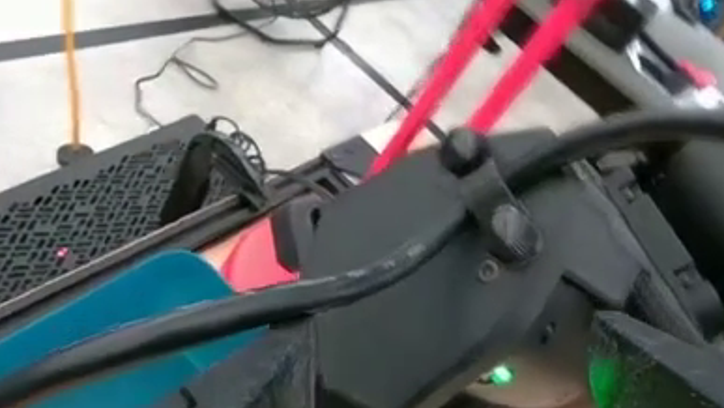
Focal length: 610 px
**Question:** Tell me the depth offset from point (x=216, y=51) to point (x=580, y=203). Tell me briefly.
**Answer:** That's about -202.2 cm.

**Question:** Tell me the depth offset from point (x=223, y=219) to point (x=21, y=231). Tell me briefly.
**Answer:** That's about 24.7 cm.

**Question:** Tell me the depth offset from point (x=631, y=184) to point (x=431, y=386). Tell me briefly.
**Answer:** That's about -4.2 cm.

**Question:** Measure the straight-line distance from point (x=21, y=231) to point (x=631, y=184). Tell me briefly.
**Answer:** 67.7 cm or so.

